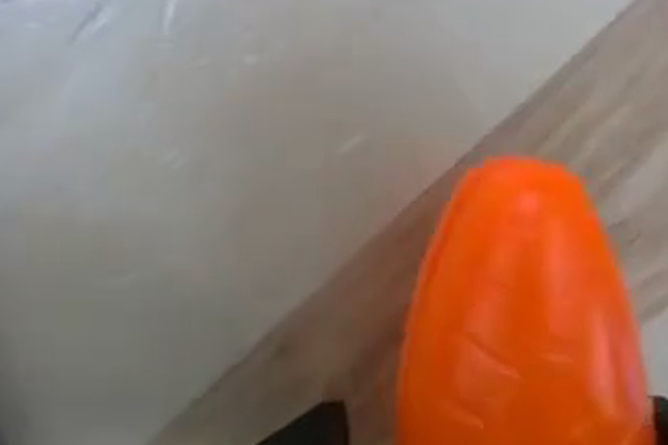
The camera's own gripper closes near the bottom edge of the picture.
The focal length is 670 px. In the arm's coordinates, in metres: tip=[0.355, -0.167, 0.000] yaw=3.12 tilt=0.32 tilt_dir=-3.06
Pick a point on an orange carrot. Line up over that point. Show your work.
Orange carrot: at (521, 411)
Where the gripper would land: (485, 430)
Offset right in the picture ≈ -0.006 m, after correcting for the viewing angle (in raw pixels, the point is right of the landing spot)
Offset up in the picture ≈ 0.017 m
Picture right, in the arm's axes = (cos(yaw), sin(yaw)) = (cos(3.12), sin(3.12)) = (-1.000, 0.022)
Picture up, in the arm's axes = (-sin(yaw), cos(yaw)) = (-0.022, -1.000)
Move = offset right * picture right + offset up * picture up = -0.006 * (-1.000, 0.022) + 0.017 * (-0.022, -1.000) = (0.006, -0.017) m
Target = tip + move = (0.355, -0.167) + (0.006, -0.017) = (0.361, -0.184) m
Length of the move = sqrt(0.006^2 + (-0.017)^2) = 0.018 m
Lined up before moving (within 0.02 m)? 0.018 < 0.02, so yes
